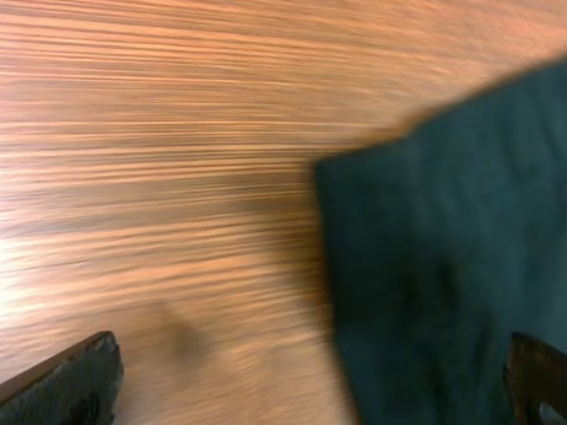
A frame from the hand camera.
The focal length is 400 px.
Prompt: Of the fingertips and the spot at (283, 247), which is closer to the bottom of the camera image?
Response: The fingertips.

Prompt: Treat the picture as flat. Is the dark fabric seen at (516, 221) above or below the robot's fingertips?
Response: Above.

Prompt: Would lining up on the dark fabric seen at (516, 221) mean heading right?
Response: Yes.

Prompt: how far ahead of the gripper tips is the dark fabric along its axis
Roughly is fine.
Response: 101 mm.

